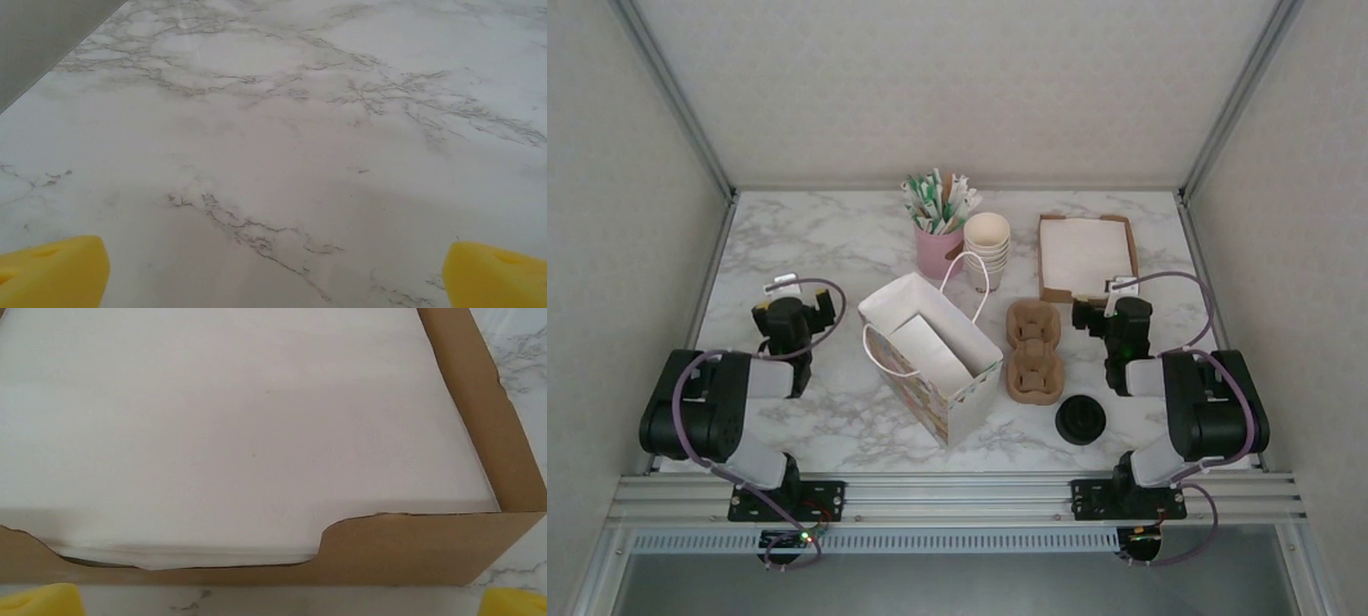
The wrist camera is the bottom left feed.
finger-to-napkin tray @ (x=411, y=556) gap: 56 millimetres
